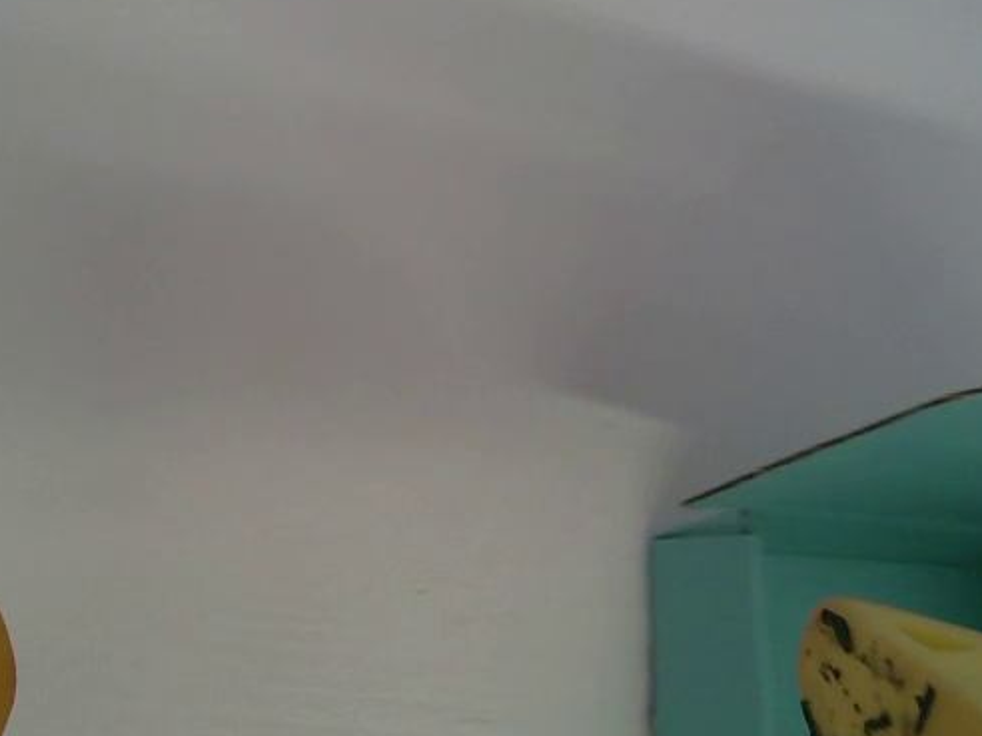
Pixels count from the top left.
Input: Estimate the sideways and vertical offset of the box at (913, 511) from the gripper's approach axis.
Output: Right by 0.144 meters, down by 0.066 meters.
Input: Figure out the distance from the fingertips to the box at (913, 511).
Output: Roughly 0.195 meters.
